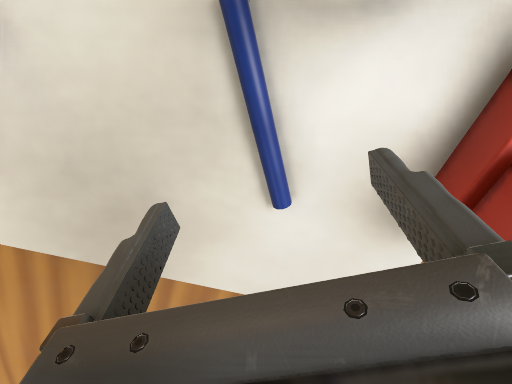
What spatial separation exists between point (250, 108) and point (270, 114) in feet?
0.04

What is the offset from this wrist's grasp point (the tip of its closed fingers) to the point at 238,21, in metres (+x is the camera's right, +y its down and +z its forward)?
(-0.015, -0.093, -0.002)

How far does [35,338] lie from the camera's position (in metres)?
0.34

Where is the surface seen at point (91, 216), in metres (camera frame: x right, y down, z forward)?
(-0.139, 0.021, 0.237)

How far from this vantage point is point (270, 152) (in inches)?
7.53

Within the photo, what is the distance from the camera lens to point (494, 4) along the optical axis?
0.15 metres

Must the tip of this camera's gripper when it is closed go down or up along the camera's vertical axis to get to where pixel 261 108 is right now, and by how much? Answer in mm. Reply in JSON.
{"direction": "up", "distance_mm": 53}

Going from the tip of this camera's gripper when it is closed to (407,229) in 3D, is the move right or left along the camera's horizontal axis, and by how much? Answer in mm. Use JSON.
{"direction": "right", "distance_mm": 52}

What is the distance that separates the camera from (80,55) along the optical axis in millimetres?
172

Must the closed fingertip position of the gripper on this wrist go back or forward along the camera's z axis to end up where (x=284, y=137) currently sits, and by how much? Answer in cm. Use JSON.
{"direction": "forward", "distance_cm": 4.3}

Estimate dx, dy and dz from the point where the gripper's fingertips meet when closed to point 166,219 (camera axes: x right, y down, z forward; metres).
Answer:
(-0.055, 0.015, 0.000)

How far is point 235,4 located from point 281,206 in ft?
0.44

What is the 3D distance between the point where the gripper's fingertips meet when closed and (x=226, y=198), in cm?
7.6

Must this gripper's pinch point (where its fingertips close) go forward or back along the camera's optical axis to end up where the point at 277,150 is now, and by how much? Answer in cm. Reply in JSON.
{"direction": "forward", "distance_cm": 3.9}

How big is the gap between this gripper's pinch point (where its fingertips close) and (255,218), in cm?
8.3

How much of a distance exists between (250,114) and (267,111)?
0.036 feet

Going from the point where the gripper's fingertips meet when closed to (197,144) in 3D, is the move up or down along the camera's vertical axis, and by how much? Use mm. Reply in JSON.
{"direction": "up", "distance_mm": 34}

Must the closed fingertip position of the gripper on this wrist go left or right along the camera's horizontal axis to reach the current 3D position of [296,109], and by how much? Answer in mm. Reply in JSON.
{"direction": "right", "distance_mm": 22}

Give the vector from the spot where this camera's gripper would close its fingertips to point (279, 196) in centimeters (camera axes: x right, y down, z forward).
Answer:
(1.2, 0.3, 5.6)

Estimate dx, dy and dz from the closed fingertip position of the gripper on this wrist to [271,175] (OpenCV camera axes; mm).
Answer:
(6, -12, 47)
